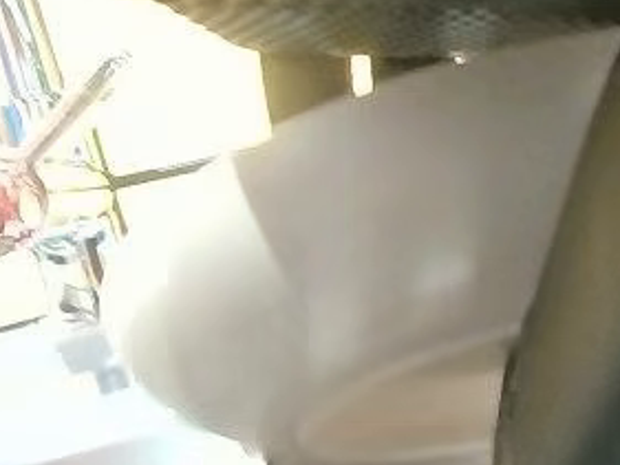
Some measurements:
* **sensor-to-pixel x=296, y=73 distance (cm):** 11.4
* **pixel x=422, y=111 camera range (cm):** 9.6
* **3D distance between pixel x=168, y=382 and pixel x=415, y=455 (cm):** 4.5
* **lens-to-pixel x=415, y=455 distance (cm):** 12.3
